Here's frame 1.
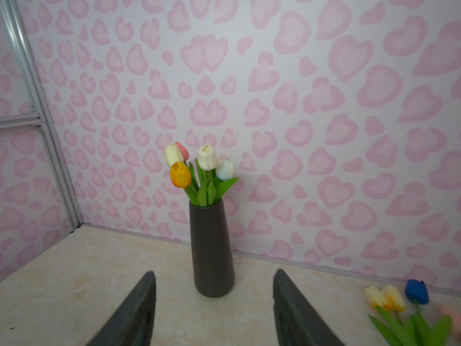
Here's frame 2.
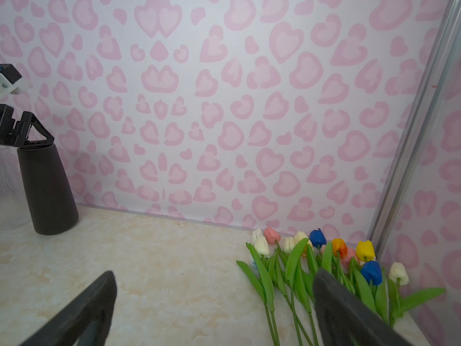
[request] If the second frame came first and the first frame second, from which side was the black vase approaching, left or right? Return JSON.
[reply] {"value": "left"}
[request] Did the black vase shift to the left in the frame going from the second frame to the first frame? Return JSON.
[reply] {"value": "no"}
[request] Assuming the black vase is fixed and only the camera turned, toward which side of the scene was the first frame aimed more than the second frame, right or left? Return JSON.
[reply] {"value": "left"}
